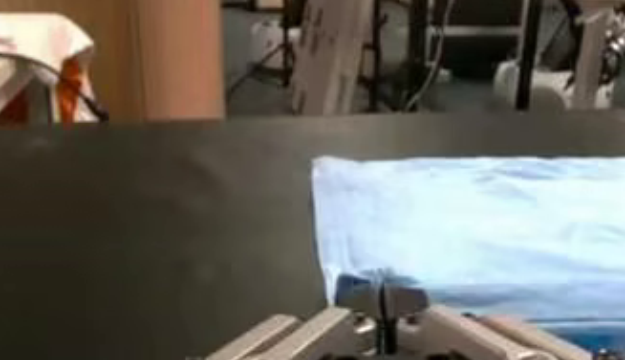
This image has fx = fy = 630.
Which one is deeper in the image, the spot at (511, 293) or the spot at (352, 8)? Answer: the spot at (352, 8)
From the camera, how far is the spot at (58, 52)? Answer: 0.96 metres
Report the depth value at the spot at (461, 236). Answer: 0.37 metres
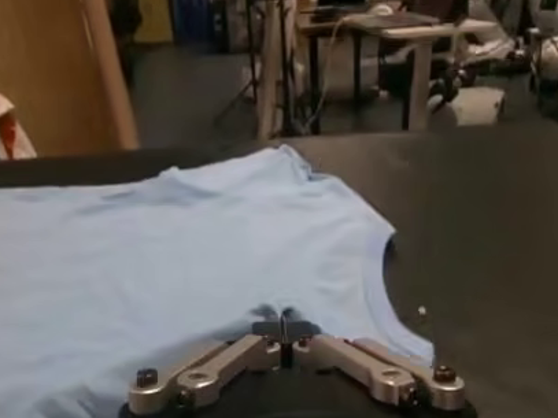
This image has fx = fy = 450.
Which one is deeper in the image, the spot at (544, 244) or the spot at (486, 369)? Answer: the spot at (544, 244)
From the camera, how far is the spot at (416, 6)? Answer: 1.79 metres
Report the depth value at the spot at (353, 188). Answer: 0.52 metres
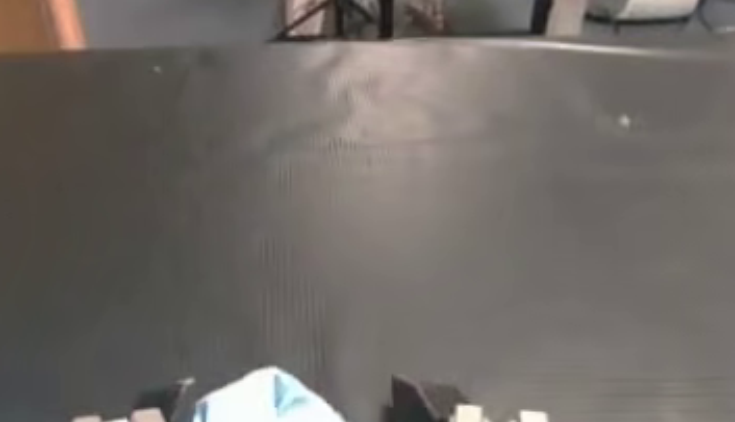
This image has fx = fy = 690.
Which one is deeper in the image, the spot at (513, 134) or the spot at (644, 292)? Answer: the spot at (513, 134)
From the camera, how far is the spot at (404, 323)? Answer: 0.27 metres
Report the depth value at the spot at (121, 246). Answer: 0.30 metres
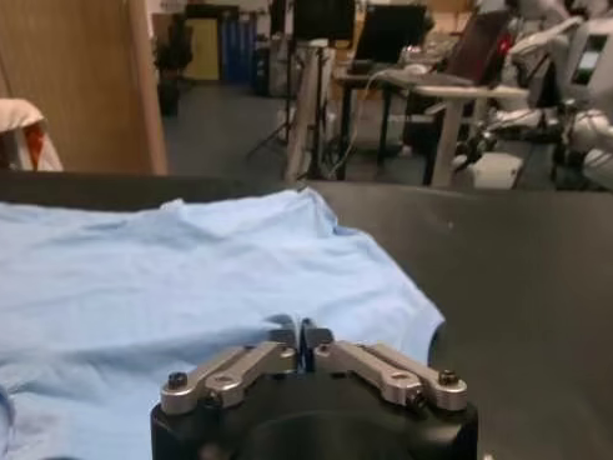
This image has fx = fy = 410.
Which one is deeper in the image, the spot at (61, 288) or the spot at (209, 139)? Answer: the spot at (209, 139)
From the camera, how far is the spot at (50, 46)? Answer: 1.56 metres
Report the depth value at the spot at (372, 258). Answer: 0.37 metres
